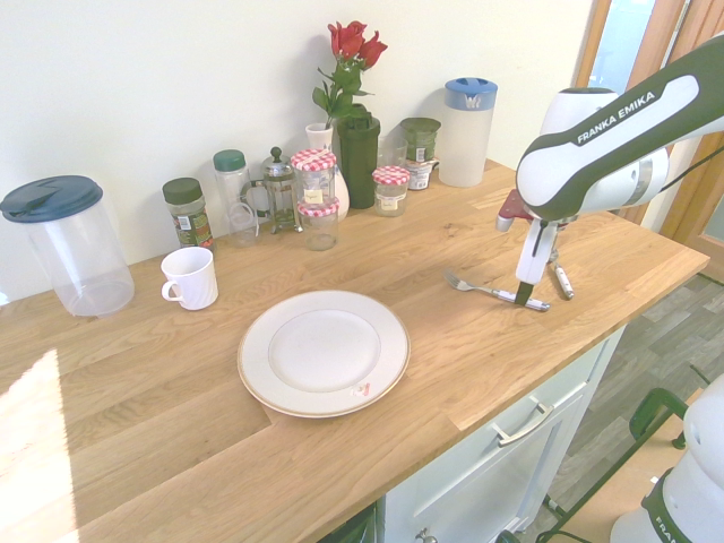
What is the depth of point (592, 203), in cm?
49.7
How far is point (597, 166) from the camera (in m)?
0.441
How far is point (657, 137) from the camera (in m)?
0.389
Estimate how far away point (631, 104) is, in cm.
40.2
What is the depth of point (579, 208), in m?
0.497
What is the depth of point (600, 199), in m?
0.497
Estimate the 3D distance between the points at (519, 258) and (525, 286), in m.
0.118
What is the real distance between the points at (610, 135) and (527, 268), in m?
0.236
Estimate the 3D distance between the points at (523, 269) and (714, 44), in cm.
33.5
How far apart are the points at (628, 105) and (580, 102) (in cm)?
15.6
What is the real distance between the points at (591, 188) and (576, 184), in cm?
1.9
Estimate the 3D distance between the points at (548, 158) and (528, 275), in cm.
19.4
